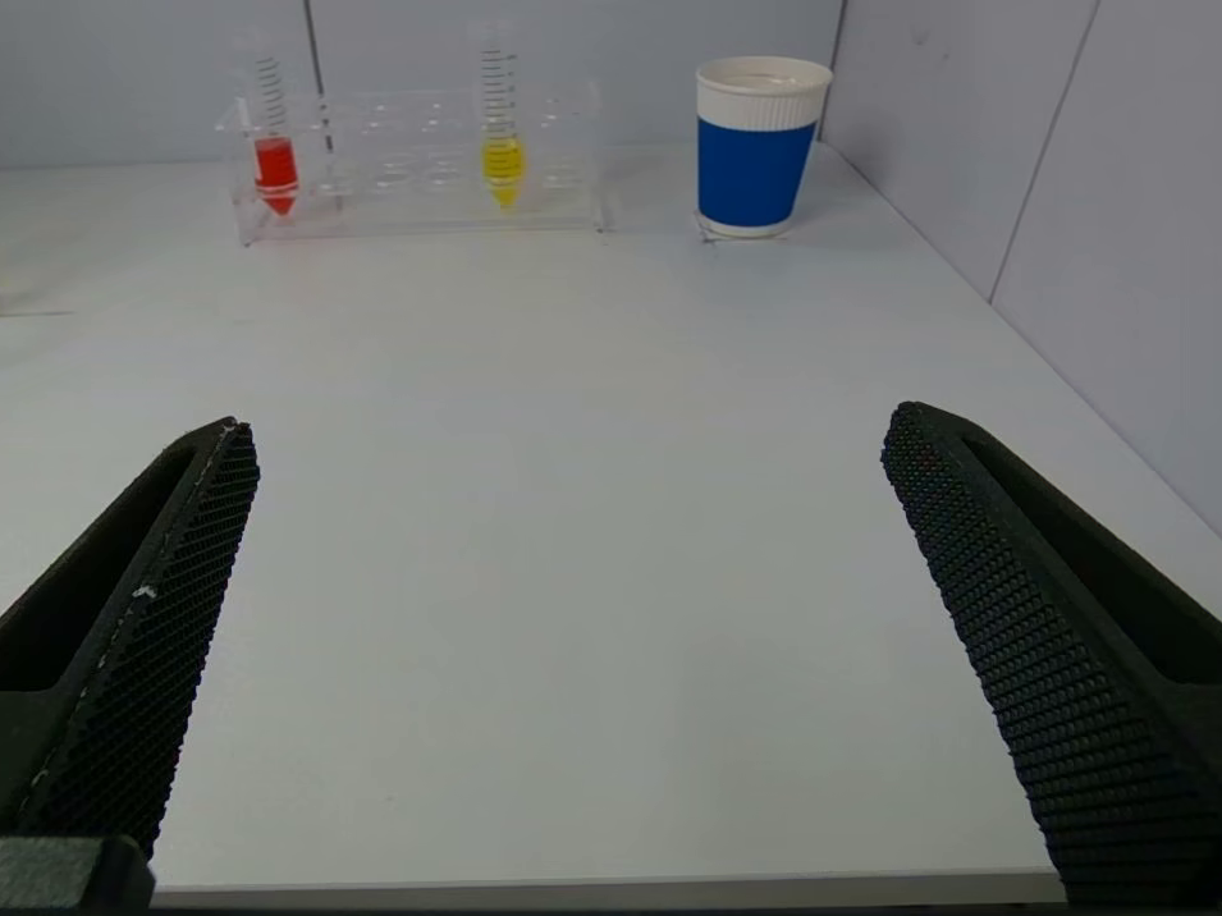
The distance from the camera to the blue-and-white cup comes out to four hundred fifty-seven millimetres.
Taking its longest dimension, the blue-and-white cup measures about one hundred eleven millimetres.
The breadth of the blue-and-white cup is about sixty-four millimetres.
